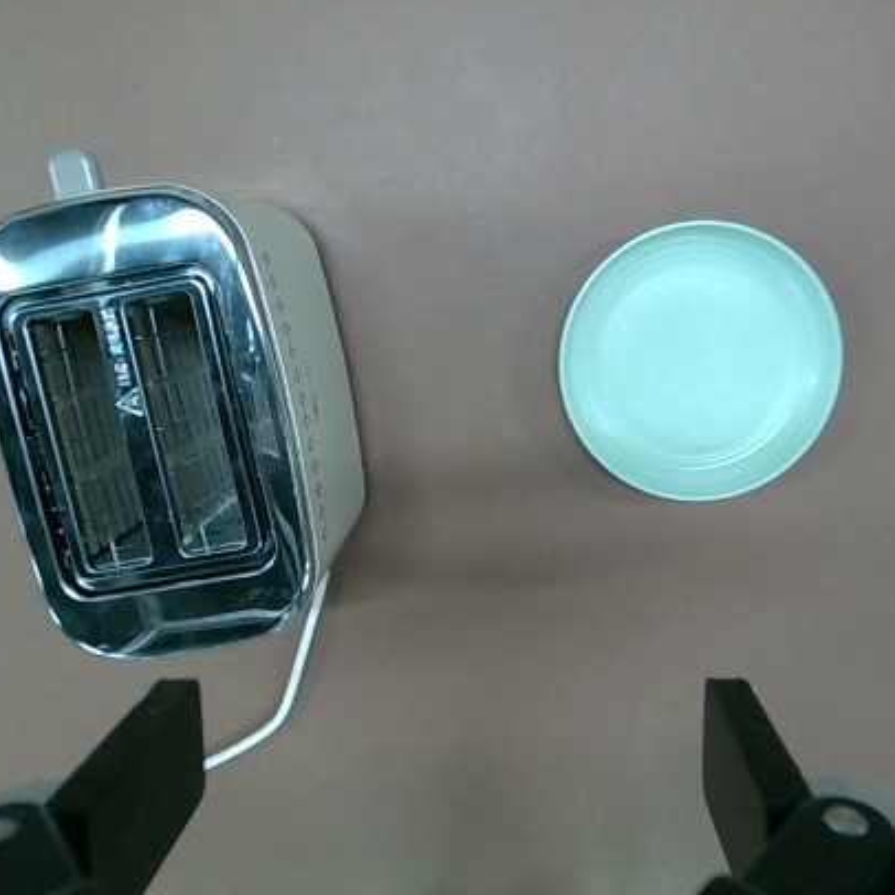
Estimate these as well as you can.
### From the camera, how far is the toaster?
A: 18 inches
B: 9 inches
A

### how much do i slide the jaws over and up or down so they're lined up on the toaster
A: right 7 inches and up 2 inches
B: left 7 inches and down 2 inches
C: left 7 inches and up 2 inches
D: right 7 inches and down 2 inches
C

